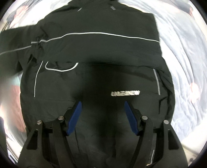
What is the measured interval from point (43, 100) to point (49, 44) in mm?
149

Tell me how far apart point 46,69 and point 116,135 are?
0.733 feet

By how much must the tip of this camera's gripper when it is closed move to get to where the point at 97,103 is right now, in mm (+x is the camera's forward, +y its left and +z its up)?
(23, 11, -4)

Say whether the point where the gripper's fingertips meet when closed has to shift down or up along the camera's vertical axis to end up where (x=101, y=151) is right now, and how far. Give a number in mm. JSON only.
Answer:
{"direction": "down", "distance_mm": 126}

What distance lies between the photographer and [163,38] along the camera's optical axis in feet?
0.620

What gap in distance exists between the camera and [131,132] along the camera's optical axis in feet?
0.479

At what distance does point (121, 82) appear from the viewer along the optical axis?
15.9 cm

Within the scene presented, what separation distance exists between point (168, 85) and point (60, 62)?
270 mm

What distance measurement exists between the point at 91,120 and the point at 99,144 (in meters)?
0.068

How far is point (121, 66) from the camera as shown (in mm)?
163

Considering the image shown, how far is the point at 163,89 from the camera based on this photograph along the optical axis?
16.0 cm

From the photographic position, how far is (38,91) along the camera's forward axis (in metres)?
0.150

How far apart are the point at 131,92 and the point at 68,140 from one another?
0.184 m

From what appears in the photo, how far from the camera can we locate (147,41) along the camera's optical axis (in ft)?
0.551

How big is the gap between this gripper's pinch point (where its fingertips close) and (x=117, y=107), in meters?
0.040

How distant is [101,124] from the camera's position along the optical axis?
14.8 centimetres

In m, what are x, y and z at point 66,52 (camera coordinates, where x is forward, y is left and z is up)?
(0.163, 0.083, 0.071)

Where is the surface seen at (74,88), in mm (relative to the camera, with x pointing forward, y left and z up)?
(155, 57, -11)

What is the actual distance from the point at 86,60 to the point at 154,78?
163 millimetres

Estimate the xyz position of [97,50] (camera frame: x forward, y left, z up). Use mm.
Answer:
(165, 11, 72)

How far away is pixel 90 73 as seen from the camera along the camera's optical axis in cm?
15.9

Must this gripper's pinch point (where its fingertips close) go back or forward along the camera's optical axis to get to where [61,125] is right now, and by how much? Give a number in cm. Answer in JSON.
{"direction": "back", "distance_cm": 6.8}
